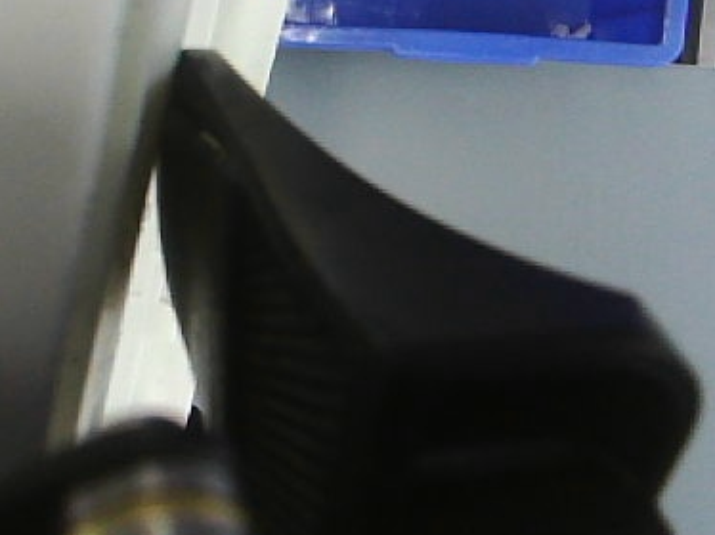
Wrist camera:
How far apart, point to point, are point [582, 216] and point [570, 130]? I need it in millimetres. about 103 millimeters
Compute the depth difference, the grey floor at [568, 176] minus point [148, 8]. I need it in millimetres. about 1047 millimeters
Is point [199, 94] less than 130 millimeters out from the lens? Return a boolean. true
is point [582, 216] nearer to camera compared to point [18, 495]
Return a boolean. false
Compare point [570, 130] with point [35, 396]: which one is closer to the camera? point [35, 396]
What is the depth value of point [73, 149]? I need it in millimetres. about 91 millimeters
